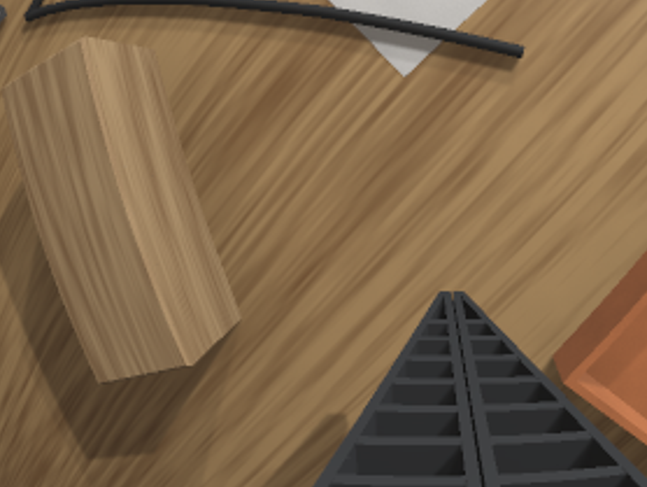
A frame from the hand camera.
(1) the depth at the spot at x=133, y=434? Give it in millimeters.
Solution: 286
(2) The block near x=117, y=210 is how far from the camera? Give it in millimeters.
Solution: 190
(3) Quick one: the spot at x=503, y=31 or the spot at x=245, y=236, which is farther out from the camera?
Solution: spot at x=245, y=236
